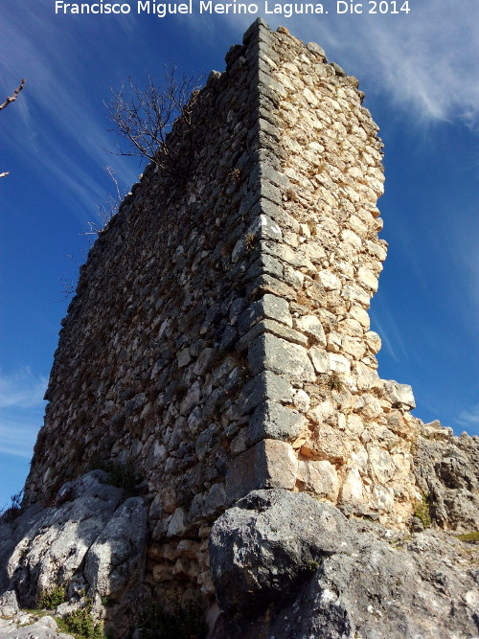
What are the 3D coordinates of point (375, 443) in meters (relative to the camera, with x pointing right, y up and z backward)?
(0.90, -0.82, -3.50)

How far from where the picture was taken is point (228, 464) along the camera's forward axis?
3156mm

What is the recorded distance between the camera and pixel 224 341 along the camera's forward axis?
11.8 ft

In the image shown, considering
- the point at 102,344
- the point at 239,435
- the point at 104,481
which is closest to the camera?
the point at 239,435

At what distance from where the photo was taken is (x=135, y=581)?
3.47m

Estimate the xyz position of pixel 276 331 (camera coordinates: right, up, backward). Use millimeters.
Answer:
(228, -77, -3250)

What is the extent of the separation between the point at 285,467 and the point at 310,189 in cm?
227

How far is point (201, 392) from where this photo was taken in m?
3.77

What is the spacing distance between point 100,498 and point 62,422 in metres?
3.03

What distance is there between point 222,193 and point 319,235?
3.26ft

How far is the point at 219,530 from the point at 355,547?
627 mm

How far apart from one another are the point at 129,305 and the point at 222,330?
2.69 meters

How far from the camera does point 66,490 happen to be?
15.0 feet

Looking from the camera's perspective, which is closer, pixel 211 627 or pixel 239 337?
pixel 211 627

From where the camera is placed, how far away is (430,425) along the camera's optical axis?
407cm

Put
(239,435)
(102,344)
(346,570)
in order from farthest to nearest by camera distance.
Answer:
(102,344)
(239,435)
(346,570)

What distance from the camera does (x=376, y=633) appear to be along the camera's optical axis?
1882mm

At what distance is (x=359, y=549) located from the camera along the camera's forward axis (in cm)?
228

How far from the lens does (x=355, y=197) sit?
4.50 meters

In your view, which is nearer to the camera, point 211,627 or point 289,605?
point 289,605

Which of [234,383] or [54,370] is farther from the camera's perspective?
[54,370]

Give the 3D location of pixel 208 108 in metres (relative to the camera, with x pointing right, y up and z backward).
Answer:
(-0.32, 2.18, -5.44)

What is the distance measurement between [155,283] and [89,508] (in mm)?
2373
